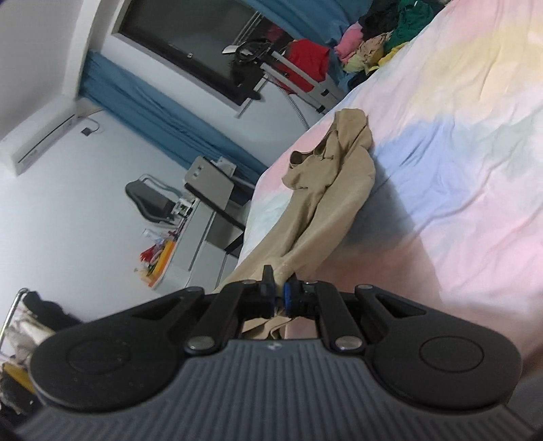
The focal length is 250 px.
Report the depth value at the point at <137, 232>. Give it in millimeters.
about 1712 mm

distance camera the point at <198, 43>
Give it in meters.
about 1.677 m

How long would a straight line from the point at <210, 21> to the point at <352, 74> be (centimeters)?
about 120.5 cm

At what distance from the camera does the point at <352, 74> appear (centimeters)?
about 130.2 cm

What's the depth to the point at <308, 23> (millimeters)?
about 1306 mm

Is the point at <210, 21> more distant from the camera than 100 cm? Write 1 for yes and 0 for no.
1

